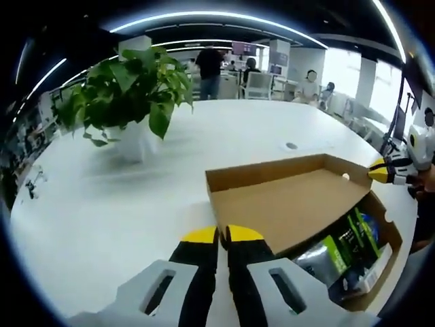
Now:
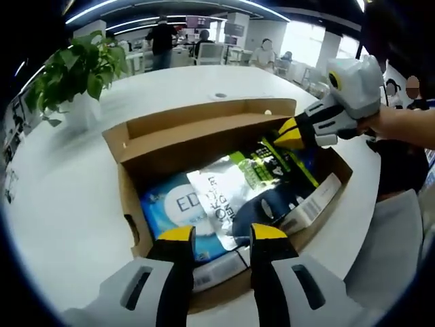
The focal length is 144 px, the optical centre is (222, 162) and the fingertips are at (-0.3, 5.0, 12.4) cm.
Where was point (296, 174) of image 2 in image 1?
[366, 249]
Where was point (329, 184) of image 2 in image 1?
[385, 254]
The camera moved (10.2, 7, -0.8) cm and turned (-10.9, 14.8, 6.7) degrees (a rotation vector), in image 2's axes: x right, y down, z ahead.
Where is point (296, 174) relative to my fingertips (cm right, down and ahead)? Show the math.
Same point in image 1: (366, 249)
Lens distortion: too large to triangulate
Depth: about 18.8 cm
Right of the camera: about 10.6 cm
Down from the camera: about 1.8 cm
Offset = (right, down, depth) - fingertips = (10.6, 1.8, 18.8) - (-0.3, 5.0, 12.4) = (10.9, -3.2, 6.4) cm
Between the fingers? no
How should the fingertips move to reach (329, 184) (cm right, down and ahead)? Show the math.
Same point in image 1: (385, 254)
Lens distortion: too large to triangulate
Depth: about 17.1 cm
Right of the camera: about 16.0 cm
Down from the camera: about 3.3 cm
Offset = (right, down, depth) - fingertips = (16.0, 3.3, 17.1) - (-0.3, 5.0, 12.4) = (16.3, -1.7, 4.7) cm
Between the fingers? no
